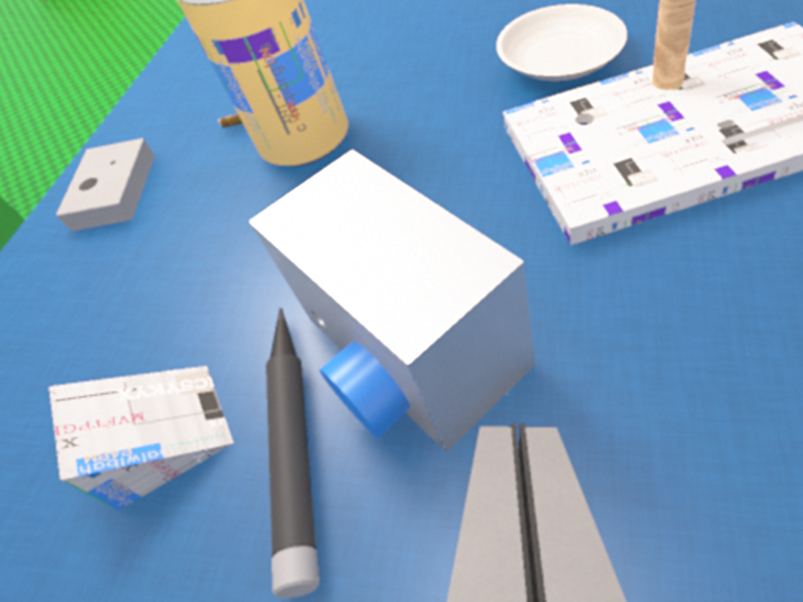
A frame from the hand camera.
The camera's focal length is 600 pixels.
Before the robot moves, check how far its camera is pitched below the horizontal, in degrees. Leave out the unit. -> 51
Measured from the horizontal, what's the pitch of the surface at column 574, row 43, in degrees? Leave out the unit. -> 1
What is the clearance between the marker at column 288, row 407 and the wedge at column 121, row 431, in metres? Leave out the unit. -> 0.022
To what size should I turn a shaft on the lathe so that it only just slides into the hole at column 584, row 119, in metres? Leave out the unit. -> 0.013
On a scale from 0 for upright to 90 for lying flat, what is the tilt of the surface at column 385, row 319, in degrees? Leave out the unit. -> 90
